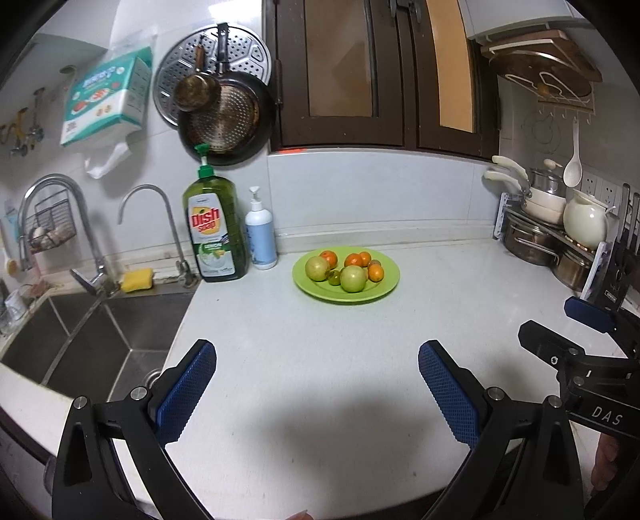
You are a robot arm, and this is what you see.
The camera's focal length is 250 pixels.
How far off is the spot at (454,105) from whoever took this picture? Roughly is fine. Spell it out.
fifty-four centimetres
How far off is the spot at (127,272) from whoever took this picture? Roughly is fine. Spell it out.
fifty-four centimetres
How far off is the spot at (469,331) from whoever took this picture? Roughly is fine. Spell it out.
thirty-five centimetres
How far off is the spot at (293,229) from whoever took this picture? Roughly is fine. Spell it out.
sixty-two centimetres
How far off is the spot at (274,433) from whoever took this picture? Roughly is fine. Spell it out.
twenty-three centimetres
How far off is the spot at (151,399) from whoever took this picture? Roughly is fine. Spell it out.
six centimetres
